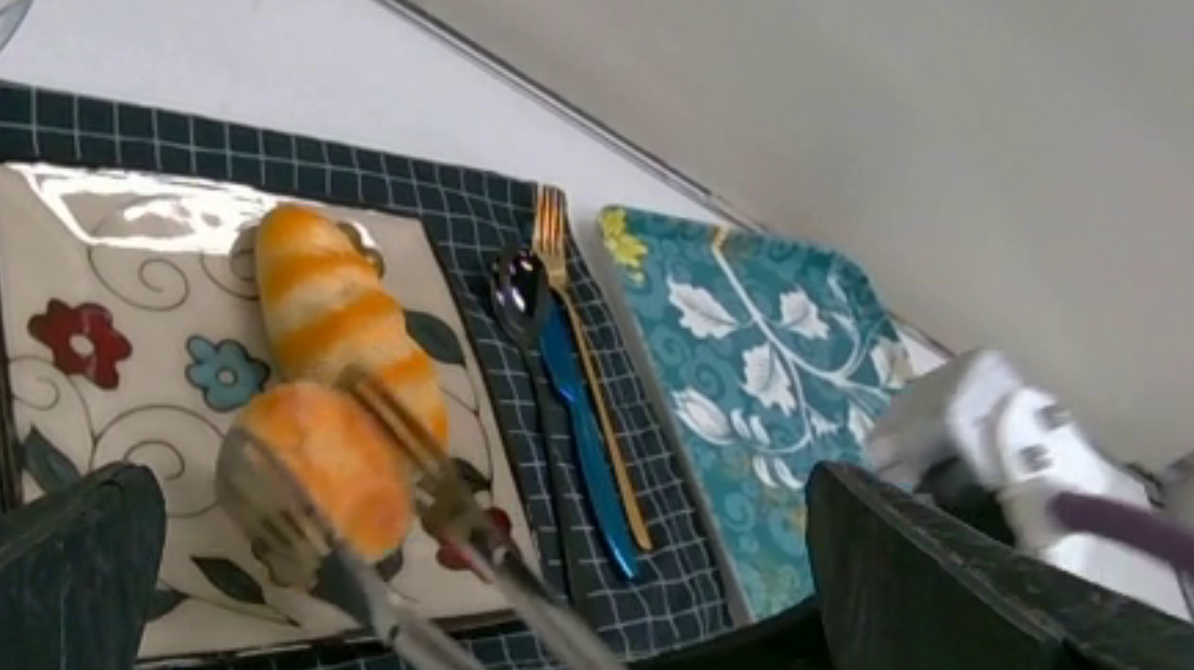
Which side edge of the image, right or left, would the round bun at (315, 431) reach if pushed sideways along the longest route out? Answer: right
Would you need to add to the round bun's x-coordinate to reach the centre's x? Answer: yes
